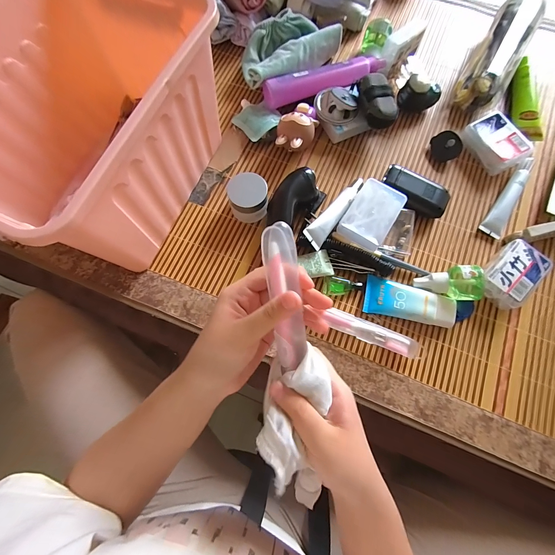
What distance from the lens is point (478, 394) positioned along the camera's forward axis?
0.34 metres

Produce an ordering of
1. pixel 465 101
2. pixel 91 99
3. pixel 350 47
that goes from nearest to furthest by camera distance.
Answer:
pixel 91 99 < pixel 465 101 < pixel 350 47

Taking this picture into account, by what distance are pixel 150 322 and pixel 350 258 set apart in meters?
0.28

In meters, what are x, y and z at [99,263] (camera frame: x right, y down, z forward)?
(-0.244, -0.019, 0.373)

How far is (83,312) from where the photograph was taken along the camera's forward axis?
1.237 feet

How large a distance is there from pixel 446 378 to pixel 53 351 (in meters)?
0.51

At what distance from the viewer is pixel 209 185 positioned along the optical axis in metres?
0.41

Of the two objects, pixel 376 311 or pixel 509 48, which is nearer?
pixel 376 311

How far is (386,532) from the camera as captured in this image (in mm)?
226

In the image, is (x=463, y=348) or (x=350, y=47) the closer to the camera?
(x=463, y=348)

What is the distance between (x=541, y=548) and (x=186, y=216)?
61.5cm

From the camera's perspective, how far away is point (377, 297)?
0.35m

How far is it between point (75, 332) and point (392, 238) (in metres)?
0.46

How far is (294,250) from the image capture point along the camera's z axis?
21.9 cm

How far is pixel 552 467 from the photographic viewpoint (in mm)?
310

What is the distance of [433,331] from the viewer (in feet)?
1.18

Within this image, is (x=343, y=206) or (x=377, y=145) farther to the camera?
(x=377, y=145)

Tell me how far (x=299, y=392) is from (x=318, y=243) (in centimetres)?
19.7

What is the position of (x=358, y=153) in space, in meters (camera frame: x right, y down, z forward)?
(0.127, -0.195, 0.428)

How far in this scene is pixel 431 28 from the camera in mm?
490

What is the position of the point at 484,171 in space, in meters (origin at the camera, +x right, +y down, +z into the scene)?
(0.316, -0.161, 0.417)

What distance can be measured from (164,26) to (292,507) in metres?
0.66

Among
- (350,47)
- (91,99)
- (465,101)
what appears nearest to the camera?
(91,99)
